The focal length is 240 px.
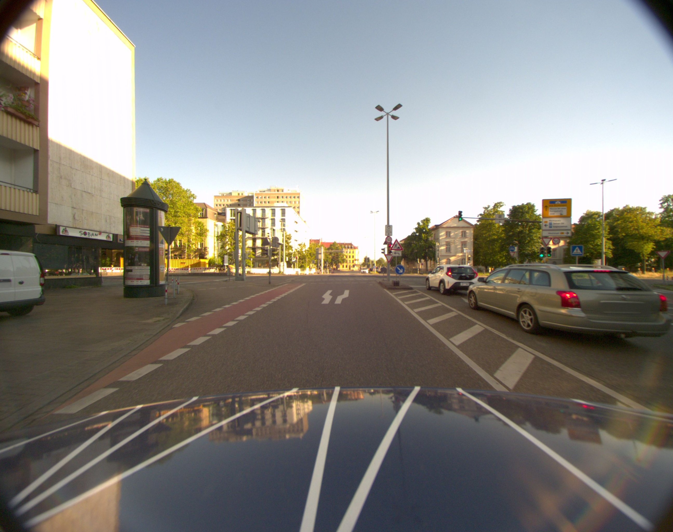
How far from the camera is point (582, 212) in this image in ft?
246

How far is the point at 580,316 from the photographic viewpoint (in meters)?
4.06

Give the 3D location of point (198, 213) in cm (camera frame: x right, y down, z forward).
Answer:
(-3211, -1268, 5441)

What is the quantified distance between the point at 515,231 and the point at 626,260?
3052 centimetres

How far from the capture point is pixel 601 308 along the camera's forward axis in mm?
3965

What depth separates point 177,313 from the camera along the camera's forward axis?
314 inches

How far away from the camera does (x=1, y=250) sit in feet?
31.8

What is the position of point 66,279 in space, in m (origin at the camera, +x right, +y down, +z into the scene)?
(-15.54, 0.61, 13.54)

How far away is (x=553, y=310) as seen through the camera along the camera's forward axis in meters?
4.37

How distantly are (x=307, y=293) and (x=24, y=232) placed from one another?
12.1 m

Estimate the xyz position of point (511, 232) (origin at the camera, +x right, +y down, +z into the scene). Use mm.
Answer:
(39717, -8338, 54121)

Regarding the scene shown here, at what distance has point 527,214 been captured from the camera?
52.2 meters

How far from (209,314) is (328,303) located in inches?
175

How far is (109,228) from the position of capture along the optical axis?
52.5 feet

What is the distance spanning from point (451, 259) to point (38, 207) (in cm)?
6976

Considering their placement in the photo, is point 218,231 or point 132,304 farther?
point 218,231

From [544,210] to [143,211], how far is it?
26837 mm

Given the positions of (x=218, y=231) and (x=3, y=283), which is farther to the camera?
(x=218, y=231)

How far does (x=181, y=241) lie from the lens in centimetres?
6089

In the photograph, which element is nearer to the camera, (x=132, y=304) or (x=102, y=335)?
(x=102, y=335)

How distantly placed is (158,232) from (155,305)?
362cm

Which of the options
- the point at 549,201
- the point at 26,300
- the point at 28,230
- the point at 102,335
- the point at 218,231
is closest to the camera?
the point at 102,335

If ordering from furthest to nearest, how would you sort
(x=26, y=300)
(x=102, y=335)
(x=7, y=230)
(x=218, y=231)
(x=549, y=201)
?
(x=218, y=231) → (x=549, y=201) → (x=7, y=230) → (x=26, y=300) → (x=102, y=335)
